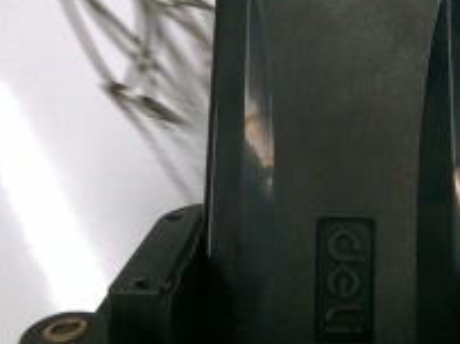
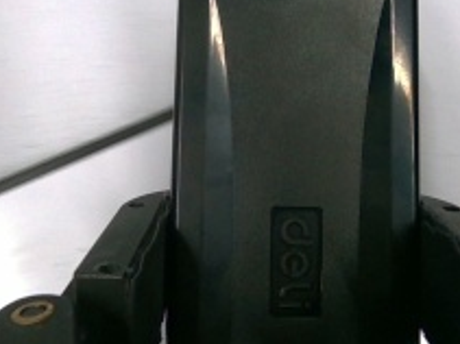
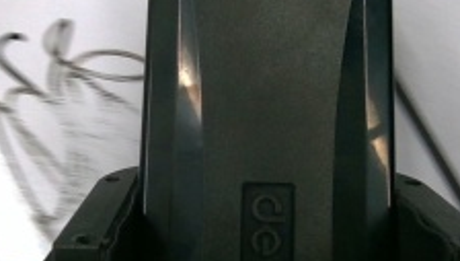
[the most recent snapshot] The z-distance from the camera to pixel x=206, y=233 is 7.2 centimetres.
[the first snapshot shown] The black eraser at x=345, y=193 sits 7.3 centimetres from the camera.
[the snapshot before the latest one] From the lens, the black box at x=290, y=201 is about 8.1 centimetres away.
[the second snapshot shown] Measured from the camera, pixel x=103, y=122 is 12.5 centimetres away.
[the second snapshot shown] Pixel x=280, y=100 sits 8.3 centimetres from the camera.
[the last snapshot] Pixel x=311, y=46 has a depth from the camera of 7.9 centimetres.
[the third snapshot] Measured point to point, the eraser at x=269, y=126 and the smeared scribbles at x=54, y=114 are 6.4 centimetres apart.
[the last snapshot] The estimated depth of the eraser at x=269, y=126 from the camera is 7.6 centimetres.
